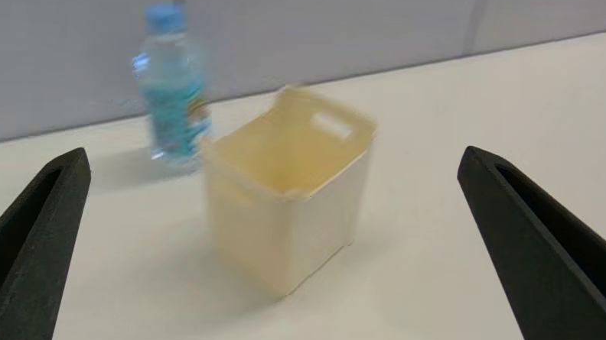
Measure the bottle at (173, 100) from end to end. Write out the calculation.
Actual span ~ 17.2 cm
Edges: (156, 5), (186, 170)
Span in the image = sqrt((186 - 156)**2 + (170 - 5)**2) = 168 px
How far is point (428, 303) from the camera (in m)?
0.406
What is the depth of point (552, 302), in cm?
8.6
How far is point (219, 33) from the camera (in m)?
0.593
